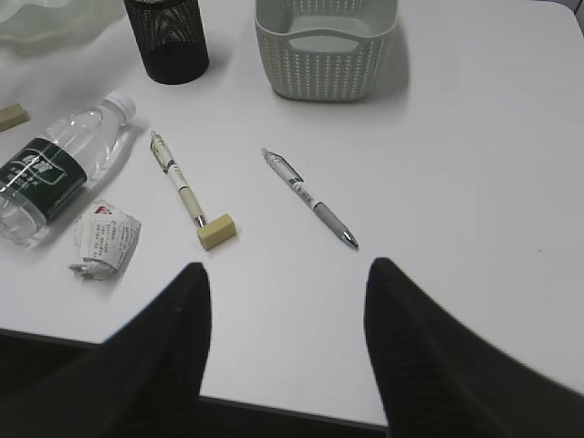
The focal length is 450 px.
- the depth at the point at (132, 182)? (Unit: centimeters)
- Roughly 43.9 centimeters.
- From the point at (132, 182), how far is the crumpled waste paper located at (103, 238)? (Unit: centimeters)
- Roughly 8.9 centimeters.
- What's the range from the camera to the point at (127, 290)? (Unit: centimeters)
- Roughly 37.0 centimeters.
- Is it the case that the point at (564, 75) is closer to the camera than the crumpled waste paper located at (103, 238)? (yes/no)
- No.
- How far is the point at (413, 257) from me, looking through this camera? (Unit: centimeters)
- Roughly 38.4 centimeters.
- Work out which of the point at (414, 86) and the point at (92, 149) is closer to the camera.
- The point at (92, 149).
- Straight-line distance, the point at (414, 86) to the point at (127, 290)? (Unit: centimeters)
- Roughly 37.6 centimeters.
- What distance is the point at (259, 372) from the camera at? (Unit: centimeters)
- Roughly 32.9 centimeters.
